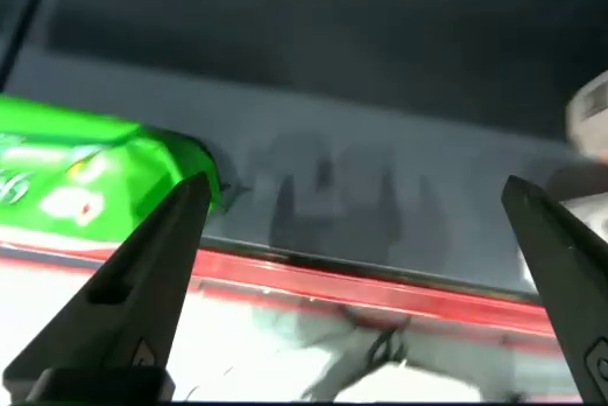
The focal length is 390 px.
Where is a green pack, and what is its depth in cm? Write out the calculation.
Pixel: (52, 180)
Edge pixels: (74, 238), (94, 115)
Apparent size = sqrt((94 - 74)^2 + (238 - 115)^2) = 125 px
True size ≈ 6.3 cm
Depth = focal length * true size / apparent size = 390 * 6.3 / 125 = 19.7 cm
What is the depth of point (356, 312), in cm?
29.8
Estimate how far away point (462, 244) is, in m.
0.298
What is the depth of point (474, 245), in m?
0.299
